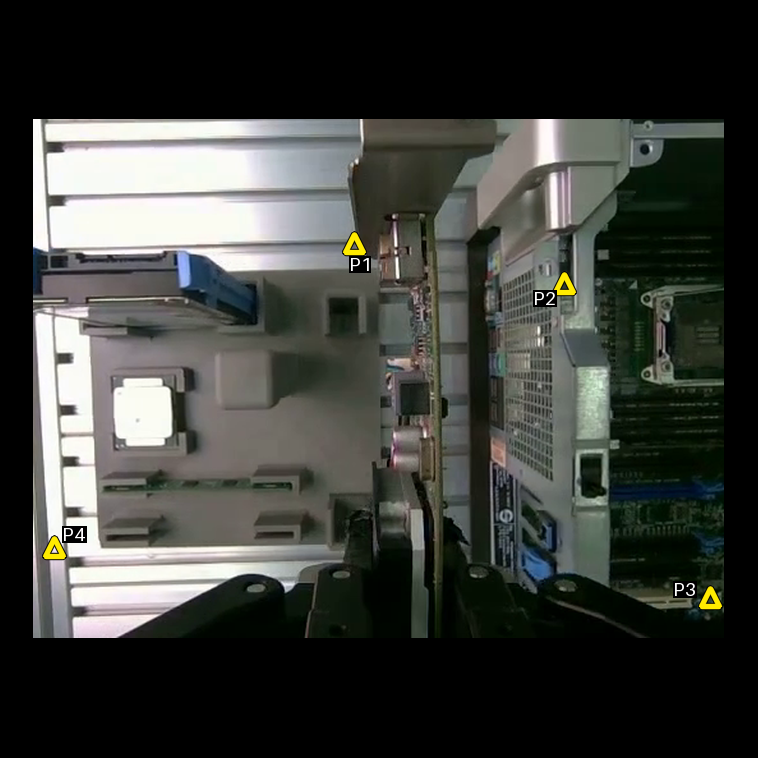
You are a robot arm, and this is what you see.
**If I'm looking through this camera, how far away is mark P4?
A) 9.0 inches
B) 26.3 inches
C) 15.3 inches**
C

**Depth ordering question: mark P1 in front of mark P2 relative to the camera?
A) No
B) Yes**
A

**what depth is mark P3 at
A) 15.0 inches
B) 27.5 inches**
A

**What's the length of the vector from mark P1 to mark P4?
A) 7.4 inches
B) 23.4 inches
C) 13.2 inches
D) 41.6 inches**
C

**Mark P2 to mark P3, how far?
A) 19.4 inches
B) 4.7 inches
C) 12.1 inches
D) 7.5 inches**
C

